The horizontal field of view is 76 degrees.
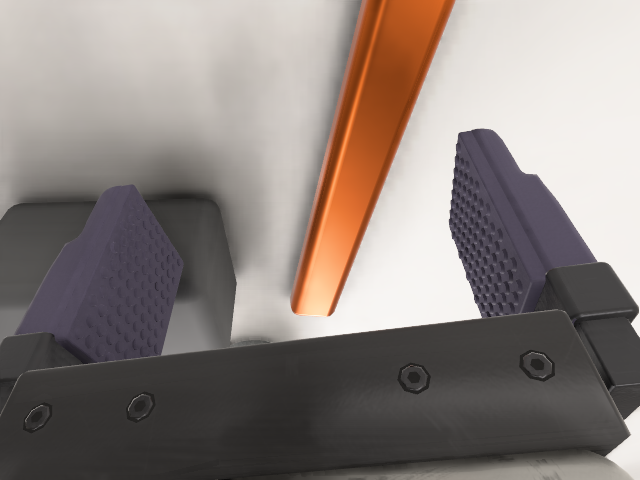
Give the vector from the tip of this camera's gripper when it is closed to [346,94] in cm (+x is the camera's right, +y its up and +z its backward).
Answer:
(1.5, 4.2, -1.7)

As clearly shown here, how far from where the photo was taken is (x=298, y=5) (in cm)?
14.0

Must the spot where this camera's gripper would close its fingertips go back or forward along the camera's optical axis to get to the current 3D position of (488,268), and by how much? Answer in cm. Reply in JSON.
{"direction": "back", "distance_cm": 3.1}

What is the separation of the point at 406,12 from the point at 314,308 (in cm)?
16.3

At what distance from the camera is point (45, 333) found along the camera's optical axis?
86 millimetres

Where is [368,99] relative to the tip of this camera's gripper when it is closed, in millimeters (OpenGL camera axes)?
(23, 40, -16)

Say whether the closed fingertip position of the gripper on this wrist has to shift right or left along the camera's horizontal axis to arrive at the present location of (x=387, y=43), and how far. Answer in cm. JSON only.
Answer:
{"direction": "right", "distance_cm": 2.8}

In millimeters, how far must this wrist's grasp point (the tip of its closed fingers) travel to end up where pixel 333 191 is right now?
49

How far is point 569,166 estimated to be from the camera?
0.197 m

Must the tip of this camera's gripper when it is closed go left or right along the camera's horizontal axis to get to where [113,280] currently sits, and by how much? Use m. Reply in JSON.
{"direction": "left", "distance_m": 0.047}

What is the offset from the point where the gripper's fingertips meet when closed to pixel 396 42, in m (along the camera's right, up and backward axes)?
(0.031, 0.053, -0.002)

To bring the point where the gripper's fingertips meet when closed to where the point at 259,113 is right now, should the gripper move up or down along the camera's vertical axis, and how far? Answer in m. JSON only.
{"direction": "up", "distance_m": 0.041}

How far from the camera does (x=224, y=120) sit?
17.0 cm

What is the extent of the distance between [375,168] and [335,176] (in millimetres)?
17

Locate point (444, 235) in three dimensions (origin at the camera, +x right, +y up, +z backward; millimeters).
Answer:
(70, 3, -228)

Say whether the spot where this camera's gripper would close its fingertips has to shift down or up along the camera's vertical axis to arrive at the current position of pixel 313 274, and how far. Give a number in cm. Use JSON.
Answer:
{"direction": "down", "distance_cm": 2.9}

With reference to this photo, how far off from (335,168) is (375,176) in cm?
1.8

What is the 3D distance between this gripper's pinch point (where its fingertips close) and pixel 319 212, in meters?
0.057

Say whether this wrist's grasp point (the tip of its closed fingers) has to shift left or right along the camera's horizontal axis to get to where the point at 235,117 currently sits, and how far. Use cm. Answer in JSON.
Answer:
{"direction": "left", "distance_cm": 2.9}

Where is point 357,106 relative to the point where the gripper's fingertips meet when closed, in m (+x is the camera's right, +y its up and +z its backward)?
(0.019, 0.038, -0.018)
